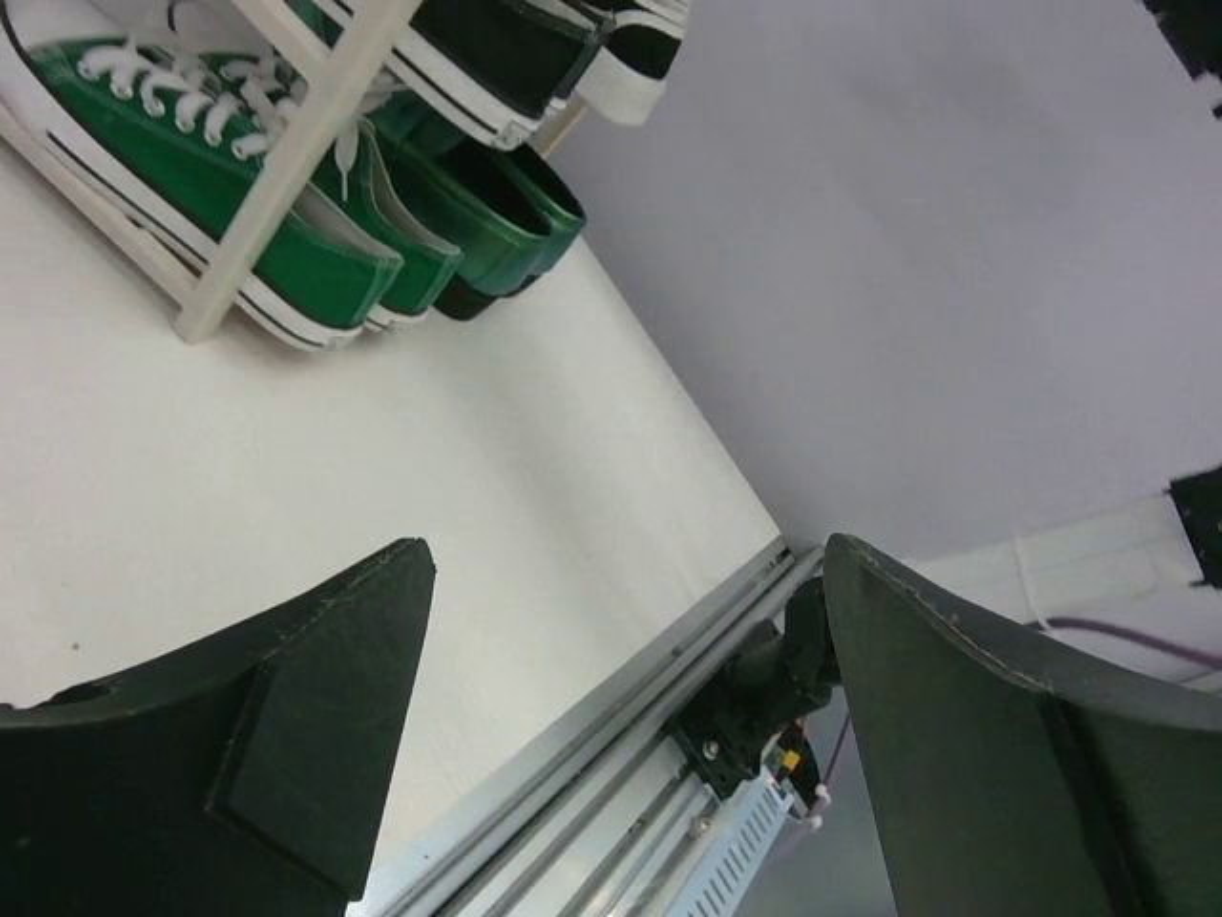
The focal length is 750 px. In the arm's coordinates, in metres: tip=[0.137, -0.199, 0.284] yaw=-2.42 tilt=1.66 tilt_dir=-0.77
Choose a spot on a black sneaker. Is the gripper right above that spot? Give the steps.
Black sneaker: at (489, 62)
Spot straight below the gripper: (166, 888)
Offset right in the picture: about -0.060 m (measured in the arm's xy plane; from this camera angle, the point appears right of the landing spot)
Offset up in the picture: about 0.302 m
Picture right, in the arm's axes = (cos(yaw), sin(yaw)) = (cos(-2.42), sin(-2.42)) = (-0.751, -0.661)
Picture up, in the arm's axes = (-sin(yaw), cos(yaw)) = (0.661, -0.751)
Move = offset right * picture right + offset up * picture up = -0.060 * (-0.751, -0.661) + 0.302 * (0.661, -0.751) = (0.245, -0.187) m
New position = tip + move = (0.137, -0.199) + (0.245, -0.187) = (0.382, -0.386) m
Distance to move = sqrt(0.245^2 + (-0.187)^2) = 0.308 m
Lined up (within 0.02 m)? 0.308 >= 0.02, so no
